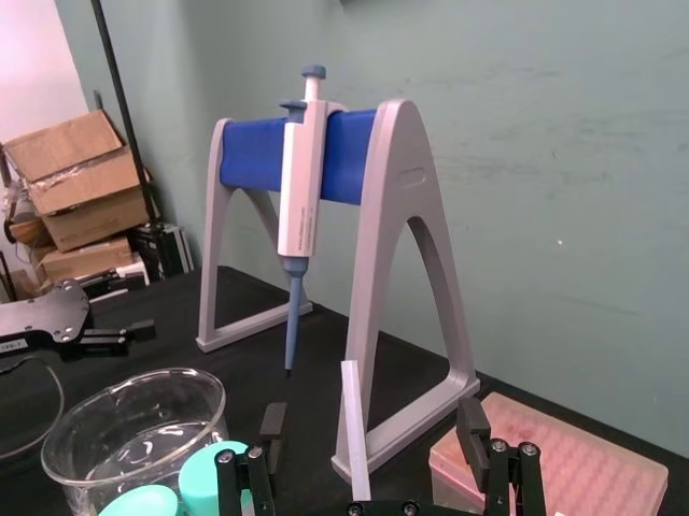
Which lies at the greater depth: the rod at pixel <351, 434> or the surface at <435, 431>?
surface at <435, 431>
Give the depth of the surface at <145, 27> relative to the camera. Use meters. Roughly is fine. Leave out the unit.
1.41
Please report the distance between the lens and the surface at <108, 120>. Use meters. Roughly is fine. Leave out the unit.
1.62
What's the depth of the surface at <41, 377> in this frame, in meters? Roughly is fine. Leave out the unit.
0.52
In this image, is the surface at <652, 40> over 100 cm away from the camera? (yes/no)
No.
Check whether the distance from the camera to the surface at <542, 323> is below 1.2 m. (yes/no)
Yes.
